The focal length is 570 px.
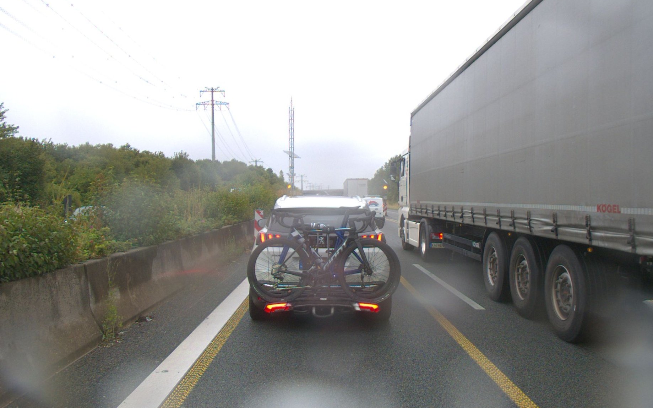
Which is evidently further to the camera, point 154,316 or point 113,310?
point 154,316

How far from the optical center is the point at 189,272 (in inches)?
406

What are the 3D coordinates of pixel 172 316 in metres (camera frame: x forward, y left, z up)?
(7.65, 2.04, -1.42)

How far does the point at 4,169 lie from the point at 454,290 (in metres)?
42.9

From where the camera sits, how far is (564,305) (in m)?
6.43

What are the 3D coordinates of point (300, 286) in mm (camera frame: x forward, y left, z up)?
(6272, 279, -854)

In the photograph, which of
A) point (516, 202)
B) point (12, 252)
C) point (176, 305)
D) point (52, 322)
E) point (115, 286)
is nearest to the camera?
point (12, 252)

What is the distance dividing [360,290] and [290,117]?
196ft

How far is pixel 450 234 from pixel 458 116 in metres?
3.63

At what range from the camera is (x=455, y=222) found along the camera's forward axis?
40.7ft

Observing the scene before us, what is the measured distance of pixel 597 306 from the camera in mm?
5679

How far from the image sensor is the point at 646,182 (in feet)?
15.4

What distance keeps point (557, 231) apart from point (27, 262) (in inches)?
211

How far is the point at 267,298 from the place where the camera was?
605cm

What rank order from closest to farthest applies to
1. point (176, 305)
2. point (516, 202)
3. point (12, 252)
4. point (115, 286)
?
point (12, 252)
point (115, 286)
point (516, 202)
point (176, 305)

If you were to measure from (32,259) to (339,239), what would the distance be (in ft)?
9.93

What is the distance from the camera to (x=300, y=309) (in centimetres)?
598

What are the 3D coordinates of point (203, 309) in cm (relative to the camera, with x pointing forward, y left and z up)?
(808, 172, -141)

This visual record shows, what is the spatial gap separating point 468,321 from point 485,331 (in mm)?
620

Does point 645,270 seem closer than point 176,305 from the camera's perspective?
Yes

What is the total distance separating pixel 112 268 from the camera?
6715mm

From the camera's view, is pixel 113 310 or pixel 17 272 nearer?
pixel 17 272

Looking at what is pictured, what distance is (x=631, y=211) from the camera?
490 cm
